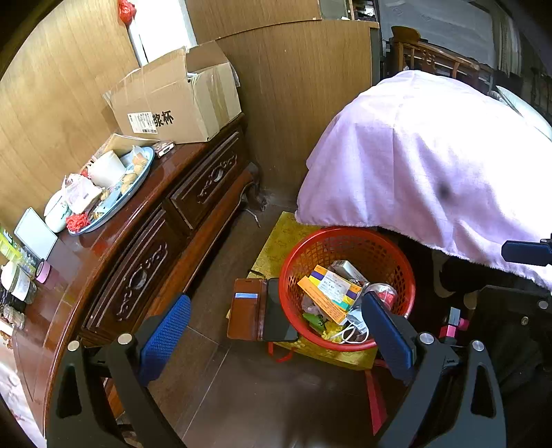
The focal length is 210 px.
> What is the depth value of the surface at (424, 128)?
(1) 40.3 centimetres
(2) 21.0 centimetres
2
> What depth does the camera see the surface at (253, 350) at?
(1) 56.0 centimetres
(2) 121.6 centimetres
1
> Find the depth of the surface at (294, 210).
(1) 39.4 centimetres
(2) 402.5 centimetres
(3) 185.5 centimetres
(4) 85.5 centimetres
4
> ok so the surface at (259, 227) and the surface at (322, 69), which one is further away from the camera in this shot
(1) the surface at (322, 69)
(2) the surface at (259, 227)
2
